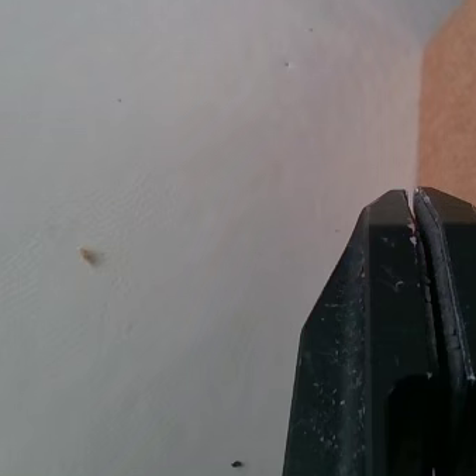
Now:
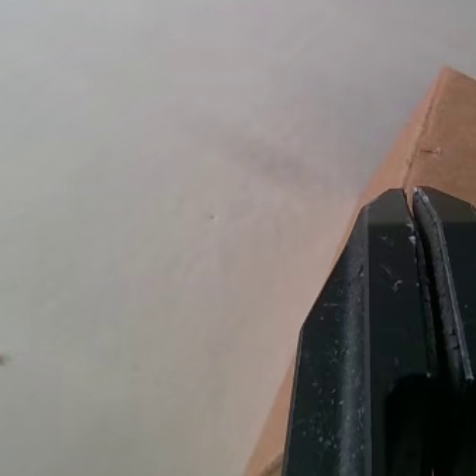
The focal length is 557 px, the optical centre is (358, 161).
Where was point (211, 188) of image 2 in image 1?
[276, 22]
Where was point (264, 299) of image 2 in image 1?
[366, 159]
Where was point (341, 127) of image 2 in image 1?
out of view
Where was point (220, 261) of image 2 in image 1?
[310, 113]
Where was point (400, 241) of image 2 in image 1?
on the gripper
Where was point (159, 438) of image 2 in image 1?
hidden
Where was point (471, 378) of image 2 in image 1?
on the gripper
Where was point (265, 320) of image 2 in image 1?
[375, 183]
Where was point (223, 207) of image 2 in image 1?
[295, 48]
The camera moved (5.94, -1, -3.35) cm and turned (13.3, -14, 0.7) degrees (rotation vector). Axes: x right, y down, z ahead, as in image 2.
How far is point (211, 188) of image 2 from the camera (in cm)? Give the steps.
Same point in image 1: (276, 22)
Lens distortion: small
Corrected for the turn = (276, 22) rotated by (-13.3, 14, -0.7) degrees = (413, 155)
Disparity in x = 413 - 211 = 202 px
Pixels from centre = 413 - 358 = 55 px
Depth = (focal length * move right - pixels from centre * move ahead) / disparity = (557 * 5.94 - 55 * (-3.35)) / 202 = (3308.58 - (-184.25)) / 202 = 3492.83 / 202 = 17.3 cm
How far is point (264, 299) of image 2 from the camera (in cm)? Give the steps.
Same point in image 1: (366, 159)
Lens distortion: small
Corrected for the turn = (366, 159) rotated by (-13.3, 14, -0.7) degrees = (509, 293)
Disparity in x = 509 - 264 = 245 px
Pixels from centre = 509 - 358 = 151 px
Depth = (focal length * move right - pixels from centre * move ahead) / disparity = (557 * 5.94 - 151 * (-3.35)) / 245 = (3308.58 - (-505.85)) / 245 = 3814.43 / 245 = 15.6 cm
